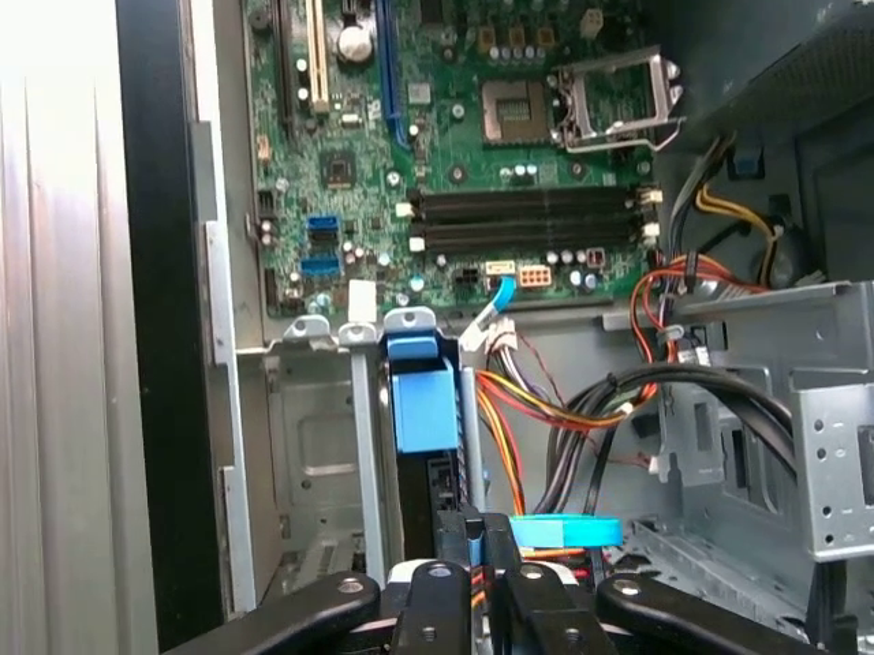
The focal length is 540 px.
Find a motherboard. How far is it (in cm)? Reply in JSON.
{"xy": [447, 146], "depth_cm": 33.0}
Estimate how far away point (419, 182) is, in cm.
32.6
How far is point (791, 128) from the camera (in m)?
0.332
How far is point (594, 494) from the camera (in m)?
0.337
